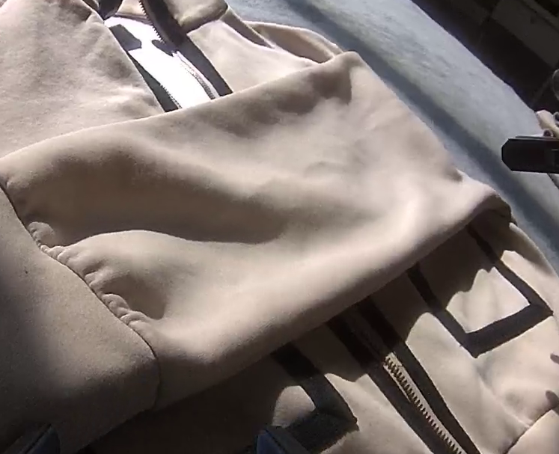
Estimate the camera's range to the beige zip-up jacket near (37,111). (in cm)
28.8cm
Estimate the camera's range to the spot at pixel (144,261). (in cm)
22.8cm
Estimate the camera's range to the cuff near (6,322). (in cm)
16.5cm
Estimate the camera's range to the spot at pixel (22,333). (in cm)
16.5cm
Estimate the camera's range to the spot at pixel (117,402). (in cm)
17.1cm
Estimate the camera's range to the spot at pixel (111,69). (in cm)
34.7cm
